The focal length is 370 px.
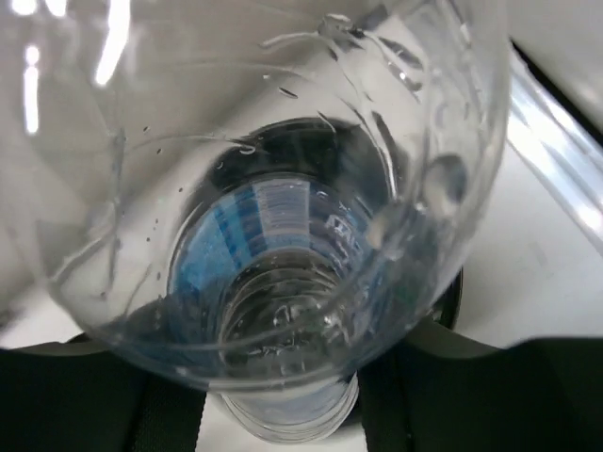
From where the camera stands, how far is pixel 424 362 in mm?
56

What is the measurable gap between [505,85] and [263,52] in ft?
1.32

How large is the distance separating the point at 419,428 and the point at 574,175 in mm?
497

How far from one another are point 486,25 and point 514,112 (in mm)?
149

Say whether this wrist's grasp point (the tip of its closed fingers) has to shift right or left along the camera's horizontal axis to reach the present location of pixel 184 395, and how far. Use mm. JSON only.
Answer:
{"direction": "left", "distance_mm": 26}

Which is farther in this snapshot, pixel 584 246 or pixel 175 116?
pixel 175 116

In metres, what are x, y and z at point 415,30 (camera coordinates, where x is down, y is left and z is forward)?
(-0.305, -0.173, 0.555)

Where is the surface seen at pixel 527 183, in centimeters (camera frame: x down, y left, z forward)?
(-6.1, -28.3, 45.9)

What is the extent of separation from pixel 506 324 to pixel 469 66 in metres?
0.36

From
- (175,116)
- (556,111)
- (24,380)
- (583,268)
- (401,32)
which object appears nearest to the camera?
(24,380)

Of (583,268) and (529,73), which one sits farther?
(529,73)

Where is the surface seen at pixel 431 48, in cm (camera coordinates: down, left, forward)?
(-27.4, -19.3, 54.7)

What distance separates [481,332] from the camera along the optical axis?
0.46 meters

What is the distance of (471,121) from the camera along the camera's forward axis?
1.673 ft

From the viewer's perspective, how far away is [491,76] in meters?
0.51

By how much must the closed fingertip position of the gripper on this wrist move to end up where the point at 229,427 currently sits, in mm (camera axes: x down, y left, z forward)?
(294, 109, 432)

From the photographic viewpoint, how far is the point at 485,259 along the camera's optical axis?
18.36 inches

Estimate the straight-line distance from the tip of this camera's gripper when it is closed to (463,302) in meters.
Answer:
0.39

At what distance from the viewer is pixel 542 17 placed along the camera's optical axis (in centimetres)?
44.5

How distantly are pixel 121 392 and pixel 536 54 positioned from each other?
23.64 inches

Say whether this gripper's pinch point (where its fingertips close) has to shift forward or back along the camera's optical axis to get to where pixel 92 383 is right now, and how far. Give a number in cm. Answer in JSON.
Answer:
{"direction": "back", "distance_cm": 9.3}

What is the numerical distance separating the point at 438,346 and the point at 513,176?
47.1cm

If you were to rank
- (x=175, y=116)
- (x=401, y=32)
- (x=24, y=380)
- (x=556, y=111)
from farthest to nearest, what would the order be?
(x=175, y=116) → (x=401, y=32) → (x=556, y=111) → (x=24, y=380)

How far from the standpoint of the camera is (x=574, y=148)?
0.45 metres

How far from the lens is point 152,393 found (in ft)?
0.26

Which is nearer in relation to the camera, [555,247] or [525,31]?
[555,247]

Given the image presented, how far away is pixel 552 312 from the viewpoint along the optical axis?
0.43 m
